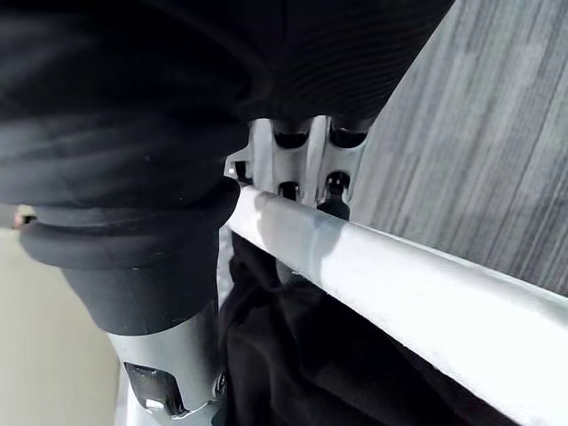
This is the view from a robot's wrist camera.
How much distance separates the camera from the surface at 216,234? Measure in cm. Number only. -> 6.8
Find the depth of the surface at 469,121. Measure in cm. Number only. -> 52.3
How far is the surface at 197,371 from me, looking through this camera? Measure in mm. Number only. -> 80
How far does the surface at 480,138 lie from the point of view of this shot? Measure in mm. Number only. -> 510
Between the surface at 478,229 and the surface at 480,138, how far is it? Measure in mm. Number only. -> 172
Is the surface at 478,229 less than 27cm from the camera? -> No
